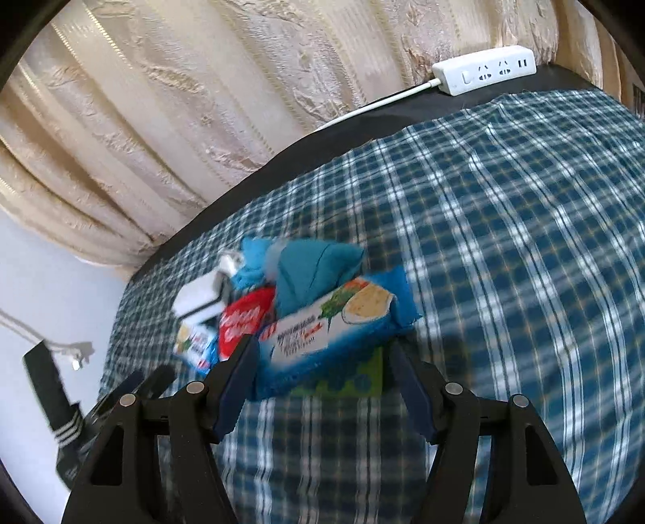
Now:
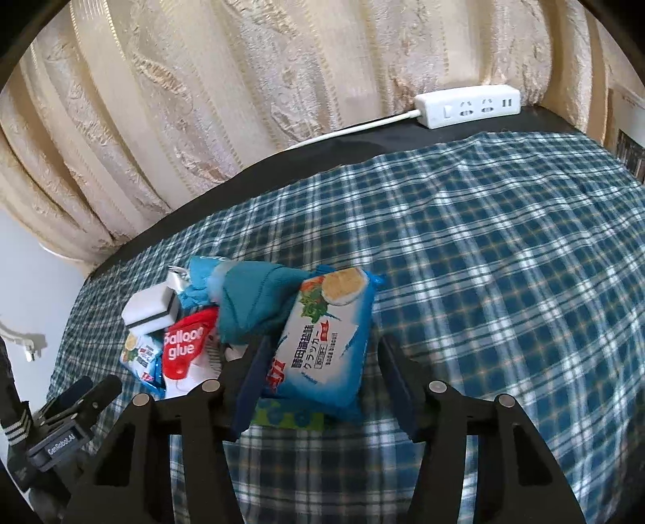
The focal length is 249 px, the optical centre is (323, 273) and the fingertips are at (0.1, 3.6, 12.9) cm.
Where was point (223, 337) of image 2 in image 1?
[281, 314]
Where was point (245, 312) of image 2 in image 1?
[304, 286]
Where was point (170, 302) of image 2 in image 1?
[221, 288]
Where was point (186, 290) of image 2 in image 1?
[240, 271]
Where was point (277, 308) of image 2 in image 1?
[336, 279]
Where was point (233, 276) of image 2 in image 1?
[288, 253]
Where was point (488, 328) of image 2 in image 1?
[532, 285]
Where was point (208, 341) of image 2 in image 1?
[264, 321]
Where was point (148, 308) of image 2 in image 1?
[199, 298]
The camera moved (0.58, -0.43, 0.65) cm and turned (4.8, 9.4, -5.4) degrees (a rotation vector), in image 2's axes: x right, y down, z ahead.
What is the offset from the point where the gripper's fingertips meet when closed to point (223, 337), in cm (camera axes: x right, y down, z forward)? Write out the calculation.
In image 1: (281, 314)
Lens distortion: small
With the camera's turn undone = (281, 314) rotated by (-4.8, -9.4, 5.4) degrees = (231, 332)
Shift in x = 231 − 223 = 8 px, too small to triangulate
Depth by eye ≈ 13.2 cm
Right of the camera ≈ -5.7 cm
Down from the camera ≈ 3.7 cm
From the fingertips = (right, down, depth) − fingertips = (-5.7, 3.7, 13.2) − (0.1, 3.6, 12.9) = (-5.8, 0.1, 0.3) cm
If I closed now, would that point be between the fingertips? no
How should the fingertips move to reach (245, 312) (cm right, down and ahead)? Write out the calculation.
In image 1: (304, 286)
Lens distortion: too large to triangulate
Depth by eye ≈ 13.4 cm
Right of the camera ≈ -4.4 cm
Down from the camera ≈ 2.2 cm
From the fingertips = (right, down, depth) − fingertips = (-4.4, 2.2, 13.4) − (0.1, 3.6, 12.9) = (-4.5, -1.4, 0.5) cm
If I closed now, would that point be between the fingertips? maybe
